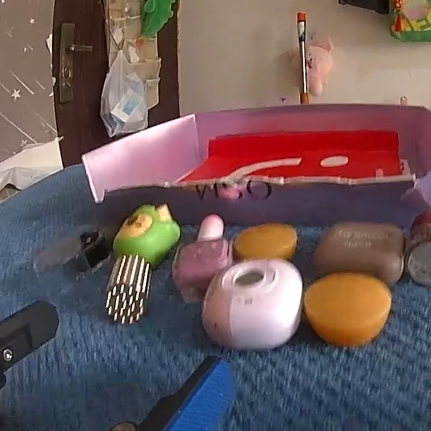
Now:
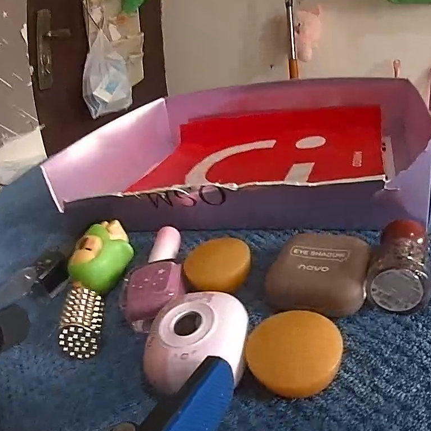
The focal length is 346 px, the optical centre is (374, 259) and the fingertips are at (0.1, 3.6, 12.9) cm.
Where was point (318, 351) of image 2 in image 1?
[370, 300]
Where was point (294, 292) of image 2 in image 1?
[341, 262]
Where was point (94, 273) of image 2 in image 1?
[143, 247]
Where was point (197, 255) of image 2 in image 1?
[247, 234]
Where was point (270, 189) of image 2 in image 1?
[314, 185]
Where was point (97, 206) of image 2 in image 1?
[141, 195]
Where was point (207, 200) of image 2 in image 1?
[253, 193]
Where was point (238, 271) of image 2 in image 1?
[287, 247]
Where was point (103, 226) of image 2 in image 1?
[152, 208]
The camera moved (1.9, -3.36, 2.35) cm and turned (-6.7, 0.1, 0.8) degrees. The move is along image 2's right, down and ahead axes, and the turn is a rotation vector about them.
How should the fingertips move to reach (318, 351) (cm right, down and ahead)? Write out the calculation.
Same point in image 1: (370, 300)
Lens distortion: small
Corrected for the turn = (370, 300) rotated by (6.7, -0.1, -0.8) degrees = (370, 259)
Parallax in y = 259 - 351 = -92 px
Pixels from centre = 259 - 259 = 0 px
Depth = (focal length · move down - pixels from centre · move ahead) / parallax = (346 · (-3.36) - 0 · 2.35) / (-92) = (-1162.56 - 0) / (-92) = -1162.56 / (-92) = 12.6 cm
Right of the camera = (x - centre x) · depth / focal length = (318 - 374) · 12.6 / 346 = -2.0 cm
Down from the camera = (y - centre y) · depth / focal length = (351 - 259) · 12.6 / 346 = 3.4 cm
Offset = (right, down, depth) - fingertips = (-2.0, 3.4, 12.6) - (0.1, 3.6, 12.9) = (-2.1, -0.2, -0.3) cm
Between the fingers? maybe
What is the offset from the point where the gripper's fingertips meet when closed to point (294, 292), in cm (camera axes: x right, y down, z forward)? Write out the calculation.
Same point in image 1: (341, 262)
Lens distortion: small
Corrected for the turn = (341, 262) rotated by (6.7, -0.1, -0.8) degrees = (340, 222)
Parallax in y = 222 - 292 = -70 px
Pixels from centre = 222 - 259 = -37 px
Depth = (focal length · move down - pixels from centre · move ahead) / parallax = (346 · (-3.36) - (-37) · 2.35) / (-70) = (-1162.56 - (-86.95)) / (-70) = -1075.61 / (-70) = 15.4 cm
Right of the camera = (x - centre x) · depth / focal length = (294 - 374) · 15.4 / 346 = -3.6 cm
Down from the camera = (y - centre y) · depth / focal length = (292 - 259) · 15.4 / 346 = 1.5 cm
Offset = (right, down, depth) - fingertips = (-3.6, 1.5, 15.4) - (0.1, 3.6, 12.9) = (-3.7, -2.1, 2.5) cm
Between the fingers? no
